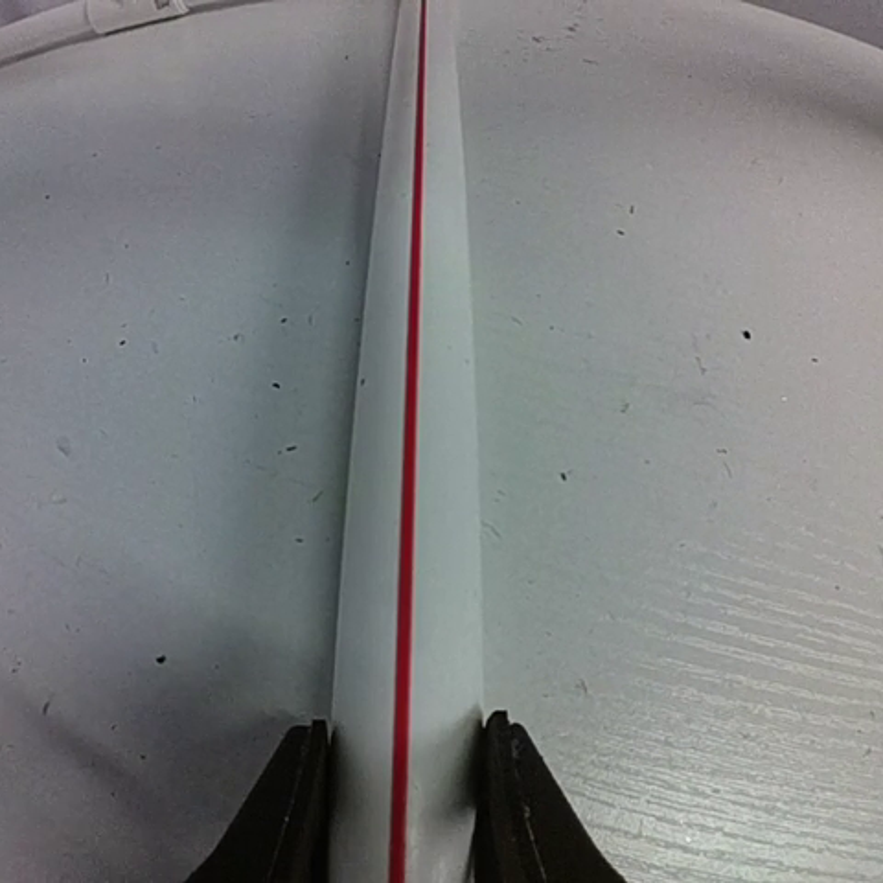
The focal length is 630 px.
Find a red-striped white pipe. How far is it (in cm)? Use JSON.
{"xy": [409, 679], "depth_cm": 9.3}
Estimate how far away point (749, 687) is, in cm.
10.0
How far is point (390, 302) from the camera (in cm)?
15.0
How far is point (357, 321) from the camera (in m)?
0.15
